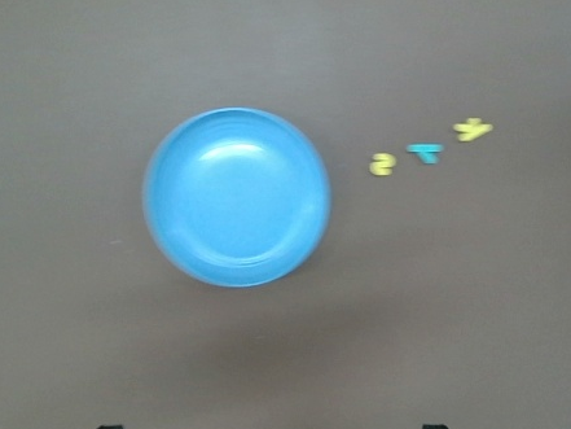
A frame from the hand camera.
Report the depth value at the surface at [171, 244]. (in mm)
About 567 millimetres
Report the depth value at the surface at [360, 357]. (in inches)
About 24.1 inches
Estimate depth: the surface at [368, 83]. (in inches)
About 22.5 inches
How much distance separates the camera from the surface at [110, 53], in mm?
About 557 millimetres
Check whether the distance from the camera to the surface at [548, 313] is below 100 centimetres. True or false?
True
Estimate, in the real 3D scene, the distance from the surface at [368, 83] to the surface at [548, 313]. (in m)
About 0.365 metres
